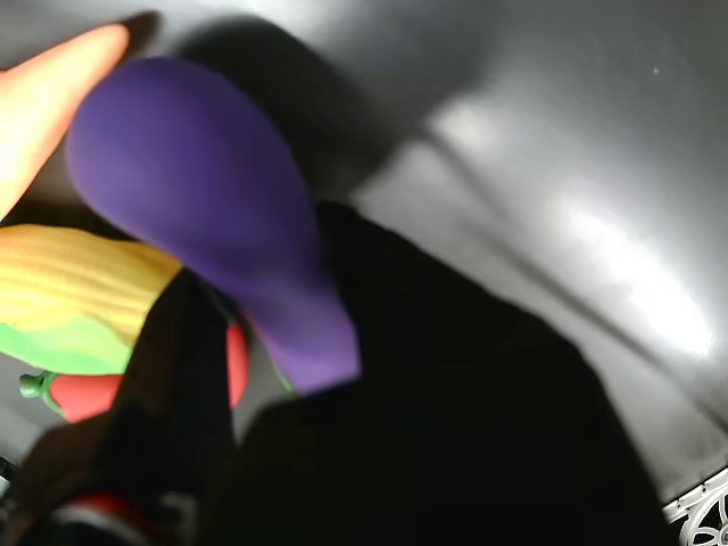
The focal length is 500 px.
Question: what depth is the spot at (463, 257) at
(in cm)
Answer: 13.8cm.

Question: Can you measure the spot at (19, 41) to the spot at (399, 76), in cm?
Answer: 10.8cm.

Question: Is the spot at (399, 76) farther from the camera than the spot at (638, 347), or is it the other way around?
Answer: The spot at (638, 347).

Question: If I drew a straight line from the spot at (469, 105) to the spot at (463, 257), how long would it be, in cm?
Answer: 4.6cm.

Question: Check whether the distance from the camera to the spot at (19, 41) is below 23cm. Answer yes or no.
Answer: Yes.

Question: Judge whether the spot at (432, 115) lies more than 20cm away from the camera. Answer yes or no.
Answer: No.

